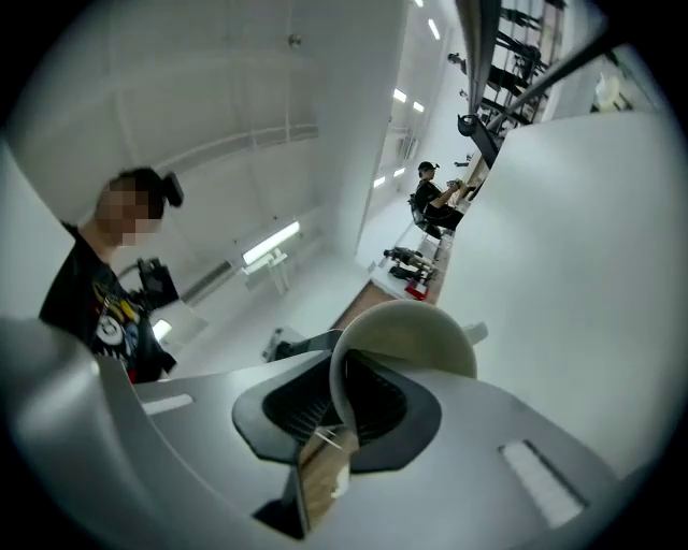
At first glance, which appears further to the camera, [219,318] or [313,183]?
[313,183]

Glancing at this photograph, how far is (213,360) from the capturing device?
2.504m

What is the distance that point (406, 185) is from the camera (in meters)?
6.157

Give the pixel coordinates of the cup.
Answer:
(418, 335)

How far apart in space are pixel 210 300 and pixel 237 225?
139.0 centimetres

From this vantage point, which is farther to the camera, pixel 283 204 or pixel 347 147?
pixel 283 204

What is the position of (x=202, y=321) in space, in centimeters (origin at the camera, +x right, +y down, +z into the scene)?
(-259.9, 91.7, 238.8)

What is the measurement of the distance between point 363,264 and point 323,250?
1.187 m

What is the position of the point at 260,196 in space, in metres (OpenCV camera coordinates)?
(-1.372, -1.281, 2.400)

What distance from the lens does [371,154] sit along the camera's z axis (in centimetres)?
227.5

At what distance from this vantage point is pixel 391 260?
4466 mm

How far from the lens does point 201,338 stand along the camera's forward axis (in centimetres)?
258.8

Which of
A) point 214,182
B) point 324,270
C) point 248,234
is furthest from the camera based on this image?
point 324,270

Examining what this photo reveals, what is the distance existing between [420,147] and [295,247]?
6.225 meters

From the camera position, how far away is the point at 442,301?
1.524 feet

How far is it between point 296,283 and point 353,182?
8.345 feet

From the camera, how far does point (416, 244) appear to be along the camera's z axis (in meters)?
4.969

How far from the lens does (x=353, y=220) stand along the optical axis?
133.97 inches
